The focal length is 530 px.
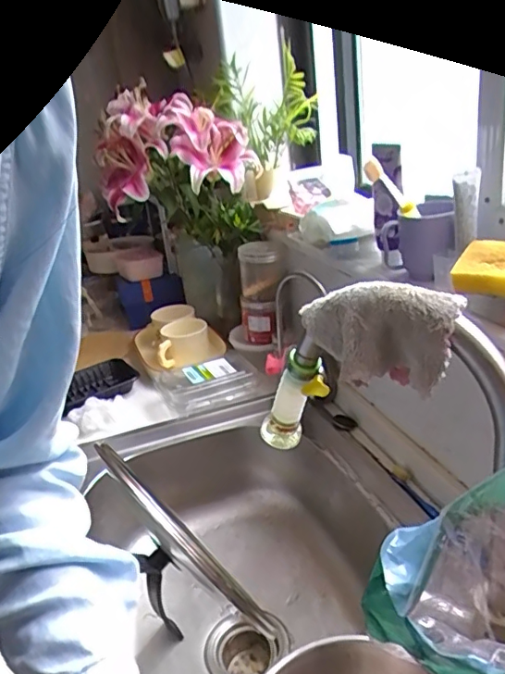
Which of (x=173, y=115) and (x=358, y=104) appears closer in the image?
(x=358, y=104)

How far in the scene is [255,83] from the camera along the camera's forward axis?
3.647 ft

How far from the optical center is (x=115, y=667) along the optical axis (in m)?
0.302

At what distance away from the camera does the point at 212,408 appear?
90.5 centimetres

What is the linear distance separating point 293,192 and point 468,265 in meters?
0.517

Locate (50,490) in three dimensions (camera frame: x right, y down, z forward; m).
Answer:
(-0.140, 0.106, 0.367)

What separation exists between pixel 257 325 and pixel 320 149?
1.454ft

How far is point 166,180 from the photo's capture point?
1210mm

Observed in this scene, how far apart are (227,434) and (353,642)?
0.507 m

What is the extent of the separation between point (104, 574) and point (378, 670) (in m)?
0.224

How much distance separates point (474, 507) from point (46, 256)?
28.9cm

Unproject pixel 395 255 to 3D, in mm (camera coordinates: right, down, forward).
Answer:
(186, -106, 690)

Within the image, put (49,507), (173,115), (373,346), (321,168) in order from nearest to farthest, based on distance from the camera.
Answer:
(49,507), (373,346), (173,115), (321,168)

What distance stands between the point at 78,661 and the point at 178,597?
0.529 metres

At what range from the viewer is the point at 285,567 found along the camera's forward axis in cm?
82.3

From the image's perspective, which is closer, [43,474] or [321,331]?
[43,474]

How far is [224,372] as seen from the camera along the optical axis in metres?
0.945

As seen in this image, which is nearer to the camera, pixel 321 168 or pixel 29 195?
pixel 29 195

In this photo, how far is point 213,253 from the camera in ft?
3.724

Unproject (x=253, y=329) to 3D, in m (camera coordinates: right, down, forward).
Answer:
(0.003, -0.015, 1.014)

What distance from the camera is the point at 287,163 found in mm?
1212

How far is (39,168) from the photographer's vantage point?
256 mm

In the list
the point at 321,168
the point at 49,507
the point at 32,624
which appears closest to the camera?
the point at 32,624
